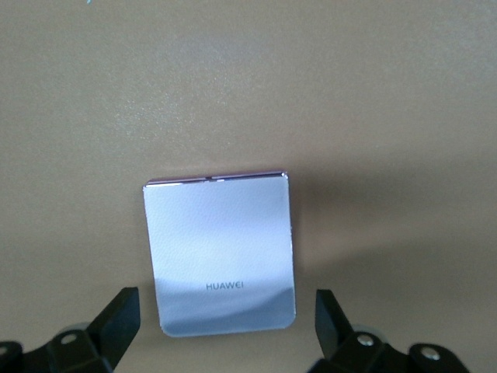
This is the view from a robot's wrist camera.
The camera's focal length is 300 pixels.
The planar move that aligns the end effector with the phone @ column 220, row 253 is 0.004m left and 0.027m up.
